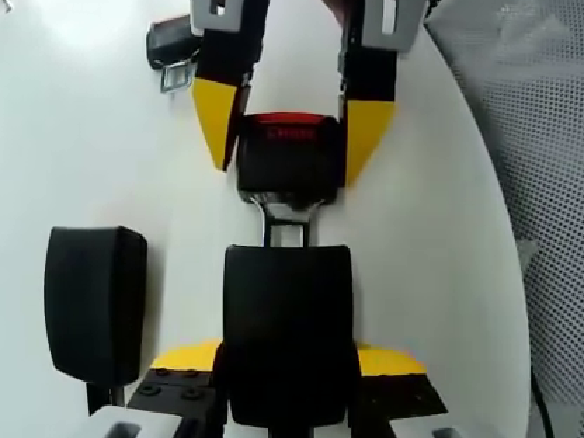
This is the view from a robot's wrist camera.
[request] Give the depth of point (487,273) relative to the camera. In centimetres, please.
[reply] approximately 13.6 cm
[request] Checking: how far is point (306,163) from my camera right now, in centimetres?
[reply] approximately 13.3 cm
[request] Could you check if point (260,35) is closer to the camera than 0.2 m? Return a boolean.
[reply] true
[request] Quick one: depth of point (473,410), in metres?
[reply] approximately 0.109 m
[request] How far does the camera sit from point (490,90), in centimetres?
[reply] approximately 17.3 cm
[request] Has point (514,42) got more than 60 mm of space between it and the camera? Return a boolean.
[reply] true
